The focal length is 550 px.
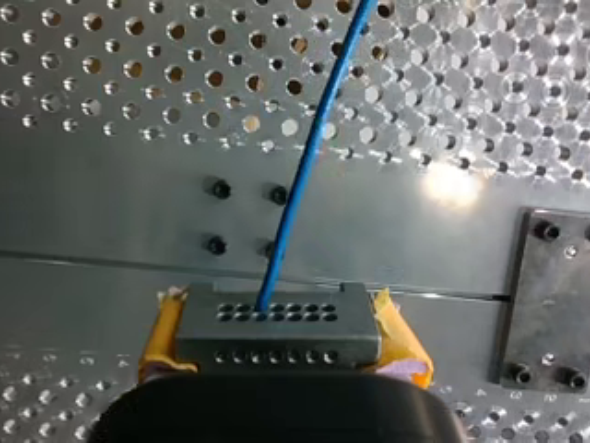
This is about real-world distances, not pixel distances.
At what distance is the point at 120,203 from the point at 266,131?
84 millimetres

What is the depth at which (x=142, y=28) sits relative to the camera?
0.890 feet

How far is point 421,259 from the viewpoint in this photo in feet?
0.984

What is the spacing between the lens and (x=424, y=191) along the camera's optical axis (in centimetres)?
29.3

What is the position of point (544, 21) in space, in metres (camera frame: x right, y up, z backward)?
(0.122, 0.098, -0.282)

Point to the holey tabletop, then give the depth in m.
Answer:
[11,222], 0.281 m

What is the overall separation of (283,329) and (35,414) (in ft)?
0.835

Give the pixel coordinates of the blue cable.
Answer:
[308, 167]

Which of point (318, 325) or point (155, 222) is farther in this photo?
point (155, 222)

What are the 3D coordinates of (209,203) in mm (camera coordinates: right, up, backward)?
(-45, 9, -287)

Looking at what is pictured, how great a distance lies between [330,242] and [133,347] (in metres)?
0.122

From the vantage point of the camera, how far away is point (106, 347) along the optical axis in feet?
0.974

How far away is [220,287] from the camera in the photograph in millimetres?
295

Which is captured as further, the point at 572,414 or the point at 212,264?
the point at 572,414

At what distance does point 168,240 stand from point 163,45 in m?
0.098

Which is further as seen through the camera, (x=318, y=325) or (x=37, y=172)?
(x=37, y=172)

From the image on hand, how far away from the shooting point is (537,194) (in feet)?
0.977

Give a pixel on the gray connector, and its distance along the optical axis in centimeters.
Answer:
(279, 323), 11.0 centimeters

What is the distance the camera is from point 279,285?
29.8 cm

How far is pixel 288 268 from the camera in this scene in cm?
29.6
